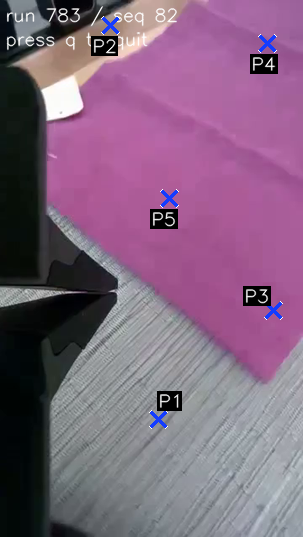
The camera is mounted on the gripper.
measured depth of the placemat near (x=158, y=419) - 0.126 m
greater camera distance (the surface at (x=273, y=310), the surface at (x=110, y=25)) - the surface at (x=110, y=25)
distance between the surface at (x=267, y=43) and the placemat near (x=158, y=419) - 0.317 m
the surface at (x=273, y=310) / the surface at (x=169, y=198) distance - 0.092 m
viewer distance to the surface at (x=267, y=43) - 0.245 m
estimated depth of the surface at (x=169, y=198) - 0.177 m
